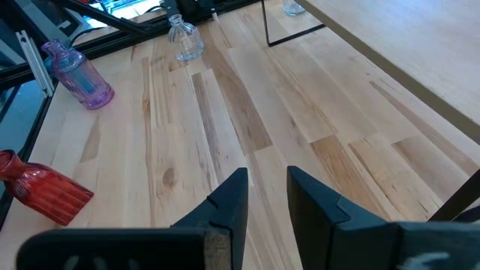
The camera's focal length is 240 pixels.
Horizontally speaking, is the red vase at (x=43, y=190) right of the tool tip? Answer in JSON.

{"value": false}

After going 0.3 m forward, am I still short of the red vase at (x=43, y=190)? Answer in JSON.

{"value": false}

